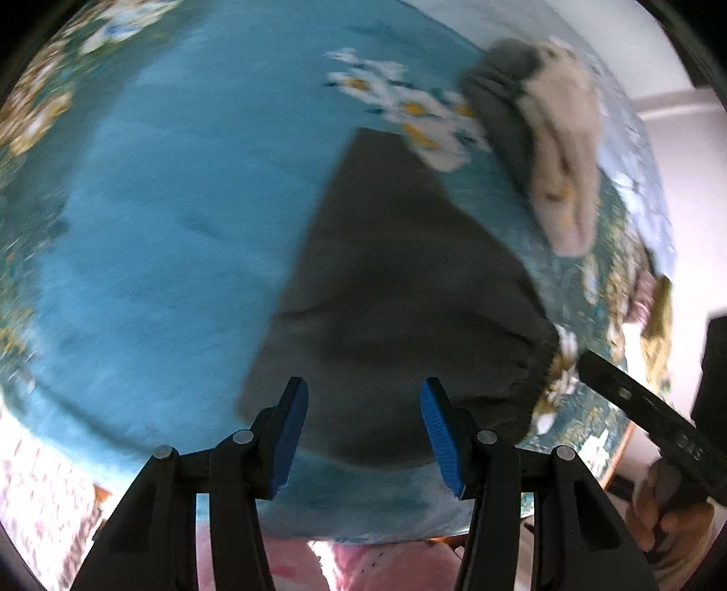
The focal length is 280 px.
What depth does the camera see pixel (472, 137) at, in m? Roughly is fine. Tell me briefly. From the viewpoint of this photo, pixel (472, 137) is 0.26 m away.
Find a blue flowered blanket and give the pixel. (181, 204)
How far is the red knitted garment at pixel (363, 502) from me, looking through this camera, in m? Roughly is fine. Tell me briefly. I don't see any red knitted garment in this image.
